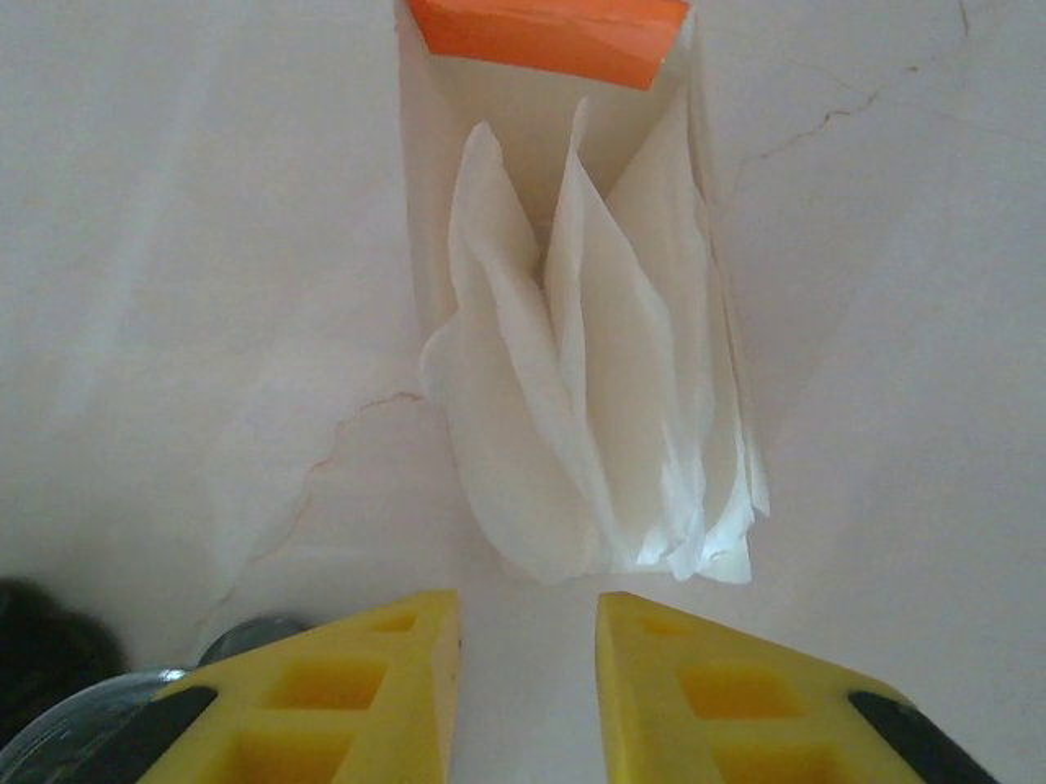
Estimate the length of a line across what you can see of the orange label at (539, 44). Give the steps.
Real size ≈ 4.5 cm
Edges: (427, 44), (672, 44)
Size in pixels = 672 - 427 = 245 px
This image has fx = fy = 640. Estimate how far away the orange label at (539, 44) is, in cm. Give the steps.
Distance from the camera = focal length * real size / size in pixels = 640 * 4.5 / 245 = 11.8 cm
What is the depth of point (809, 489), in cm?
22.6
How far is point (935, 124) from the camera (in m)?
0.239
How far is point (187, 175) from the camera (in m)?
0.242
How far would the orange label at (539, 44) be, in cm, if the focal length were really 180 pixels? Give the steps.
Distance from the camera = focal length * real size / size in pixels = 180 * 4.5 / 245 = 3.3 cm
